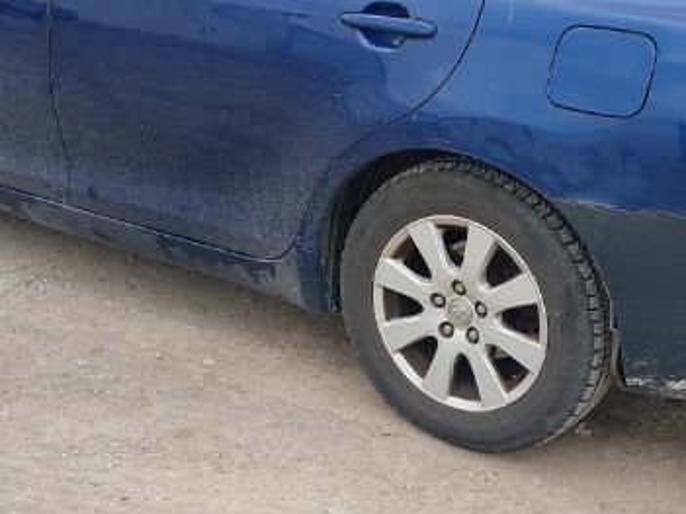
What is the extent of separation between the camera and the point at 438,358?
3.36 metres

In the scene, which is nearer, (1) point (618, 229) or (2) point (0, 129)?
(1) point (618, 229)

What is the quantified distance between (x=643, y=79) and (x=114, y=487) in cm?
158

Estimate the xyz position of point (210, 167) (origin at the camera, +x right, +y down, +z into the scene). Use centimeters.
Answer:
(-36, -25, 364)

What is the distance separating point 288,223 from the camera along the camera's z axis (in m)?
3.55

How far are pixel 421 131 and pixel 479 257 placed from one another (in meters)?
0.33

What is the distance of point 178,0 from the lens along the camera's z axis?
3564 mm

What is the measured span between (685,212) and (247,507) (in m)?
1.24

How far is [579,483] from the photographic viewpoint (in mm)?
3302

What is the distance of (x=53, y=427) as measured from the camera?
11.6ft

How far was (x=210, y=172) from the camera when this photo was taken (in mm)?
3651

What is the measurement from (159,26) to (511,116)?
1.11m

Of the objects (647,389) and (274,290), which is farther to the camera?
(274,290)

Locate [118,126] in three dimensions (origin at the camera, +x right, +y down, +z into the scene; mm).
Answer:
(-633, -372, 3786)

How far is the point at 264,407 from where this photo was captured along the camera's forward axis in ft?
12.0

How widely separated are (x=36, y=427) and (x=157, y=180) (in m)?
0.75

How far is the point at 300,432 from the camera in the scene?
11.6 ft

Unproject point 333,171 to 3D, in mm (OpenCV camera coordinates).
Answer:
(-24, -219, 3375)

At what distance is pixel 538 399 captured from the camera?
3.20 metres

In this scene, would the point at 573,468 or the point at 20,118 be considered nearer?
the point at 573,468

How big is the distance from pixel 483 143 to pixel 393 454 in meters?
0.87
